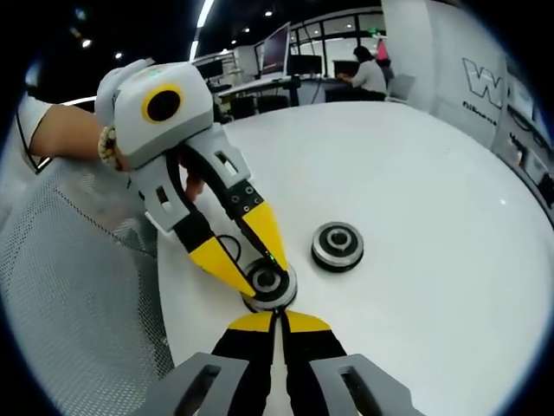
* **measured depth of the surface at (x=184, y=134):** 10.9 cm.
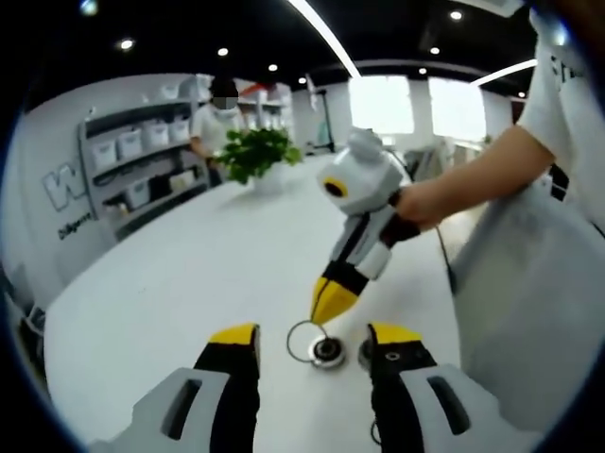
* **measured depth of the surface at (x=337, y=394):** 15.5 cm.
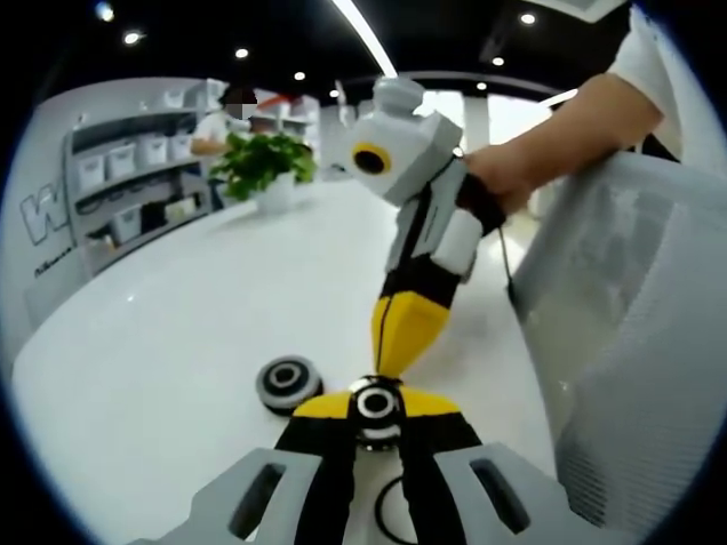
* **measured depth of the surface at (x=223, y=398):** 13.7 cm.
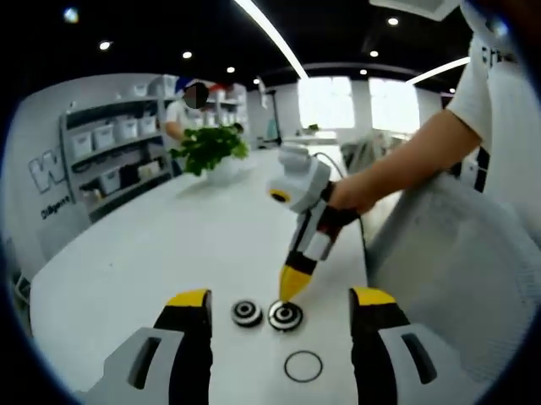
* **measured depth of the surface at (x=247, y=181):** 82.9 cm.
